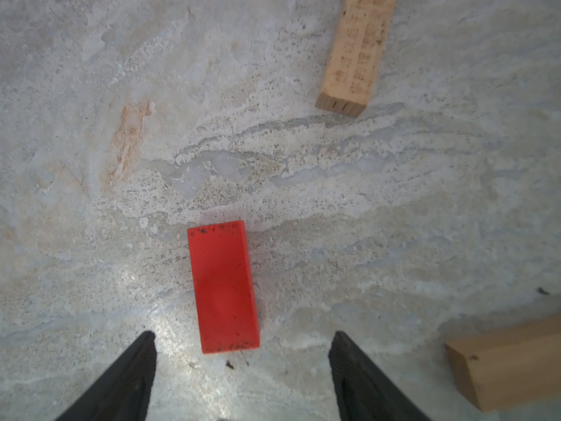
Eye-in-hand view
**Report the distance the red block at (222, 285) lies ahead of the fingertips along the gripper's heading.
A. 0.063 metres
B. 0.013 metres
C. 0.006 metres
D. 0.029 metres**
D.

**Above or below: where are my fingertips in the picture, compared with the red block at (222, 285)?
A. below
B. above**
A.

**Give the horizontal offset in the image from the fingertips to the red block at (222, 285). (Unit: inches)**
Left 0.5 inches

